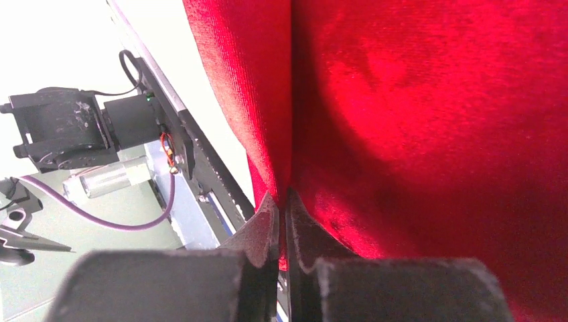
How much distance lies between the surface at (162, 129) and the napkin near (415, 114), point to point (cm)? Roughly 34.6cm.
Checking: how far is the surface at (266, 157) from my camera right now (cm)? Roughly 12.3cm.
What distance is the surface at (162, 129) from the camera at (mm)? Roughly 369mm.
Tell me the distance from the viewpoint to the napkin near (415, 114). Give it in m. Roughly 0.085m.
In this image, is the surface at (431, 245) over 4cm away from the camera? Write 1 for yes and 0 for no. 1
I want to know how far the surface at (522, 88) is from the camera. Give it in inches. Roughly 2.5in.
